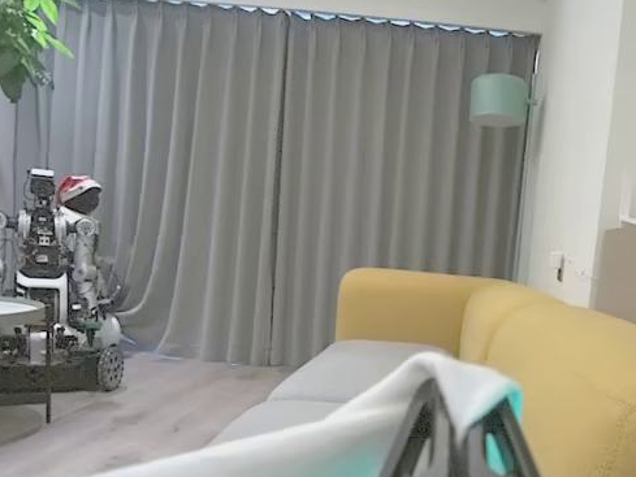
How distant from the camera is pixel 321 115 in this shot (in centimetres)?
402.4

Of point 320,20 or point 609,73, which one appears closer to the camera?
point 609,73

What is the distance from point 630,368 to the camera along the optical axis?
2.140 ft

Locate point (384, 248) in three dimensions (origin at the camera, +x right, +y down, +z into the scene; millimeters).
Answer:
(400, 62, 3932)

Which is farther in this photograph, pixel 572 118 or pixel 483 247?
pixel 483 247

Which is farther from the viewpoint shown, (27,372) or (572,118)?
(27,372)

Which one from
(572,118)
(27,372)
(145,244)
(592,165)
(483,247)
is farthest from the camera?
(145,244)

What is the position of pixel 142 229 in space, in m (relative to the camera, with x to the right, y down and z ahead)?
(-1.035, -0.034, 4.229)

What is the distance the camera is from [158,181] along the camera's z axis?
4.21 metres

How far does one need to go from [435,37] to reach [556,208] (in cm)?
171.9

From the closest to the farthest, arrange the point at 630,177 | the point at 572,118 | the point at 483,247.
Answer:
the point at 630,177 → the point at 572,118 → the point at 483,247

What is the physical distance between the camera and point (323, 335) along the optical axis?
156.80 inches

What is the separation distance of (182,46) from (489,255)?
2179 mm

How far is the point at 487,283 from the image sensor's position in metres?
2.86

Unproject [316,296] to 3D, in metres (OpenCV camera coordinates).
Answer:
(-0.006, 0.360, 4.003)

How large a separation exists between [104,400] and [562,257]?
2.08 metres

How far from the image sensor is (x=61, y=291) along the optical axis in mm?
3075

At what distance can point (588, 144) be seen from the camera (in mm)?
2076

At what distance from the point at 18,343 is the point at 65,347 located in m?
0.19

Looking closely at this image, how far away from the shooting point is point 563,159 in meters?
2.52

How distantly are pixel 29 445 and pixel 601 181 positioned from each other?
2.11m

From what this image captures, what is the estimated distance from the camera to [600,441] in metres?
0.56

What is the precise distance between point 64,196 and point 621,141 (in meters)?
2.95
